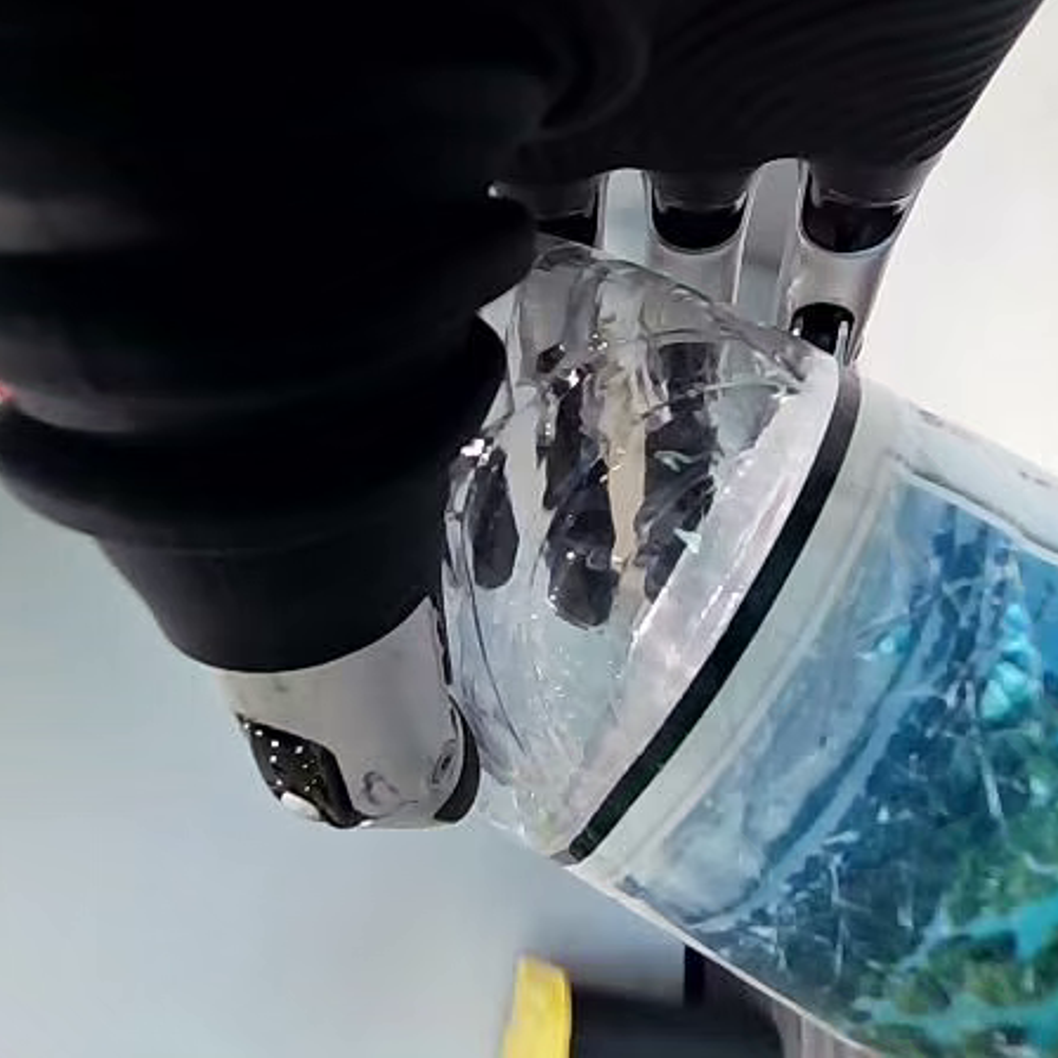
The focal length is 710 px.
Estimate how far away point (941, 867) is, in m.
0.078
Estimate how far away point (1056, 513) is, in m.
0.081
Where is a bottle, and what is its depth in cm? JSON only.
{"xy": [879, 714], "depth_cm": 7.6}
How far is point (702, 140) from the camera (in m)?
0.069
